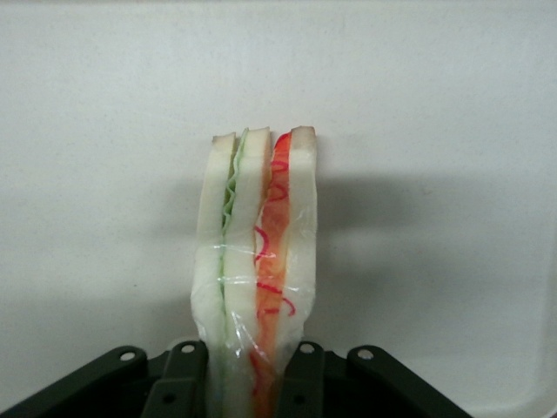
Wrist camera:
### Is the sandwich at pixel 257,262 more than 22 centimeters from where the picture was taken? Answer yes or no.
No.

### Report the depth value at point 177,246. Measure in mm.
About 188 millimeters.

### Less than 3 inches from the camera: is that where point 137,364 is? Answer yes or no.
No.

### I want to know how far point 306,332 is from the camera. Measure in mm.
About 204 millimeters.

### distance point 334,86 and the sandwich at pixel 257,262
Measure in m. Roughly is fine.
About 0.11 meters.

